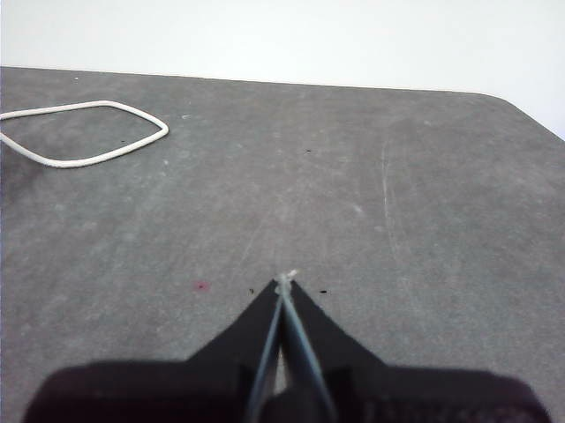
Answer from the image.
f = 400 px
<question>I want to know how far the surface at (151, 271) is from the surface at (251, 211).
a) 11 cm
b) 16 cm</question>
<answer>a</answer>
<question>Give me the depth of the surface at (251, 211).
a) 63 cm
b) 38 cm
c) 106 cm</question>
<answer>b</answer>
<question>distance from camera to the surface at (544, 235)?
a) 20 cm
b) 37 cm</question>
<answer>b</answer>
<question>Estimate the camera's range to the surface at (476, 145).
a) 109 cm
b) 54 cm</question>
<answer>b</answer>
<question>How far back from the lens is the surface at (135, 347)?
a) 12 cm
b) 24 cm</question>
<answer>b</answer>
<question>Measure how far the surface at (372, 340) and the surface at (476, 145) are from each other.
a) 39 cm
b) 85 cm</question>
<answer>a</answer>
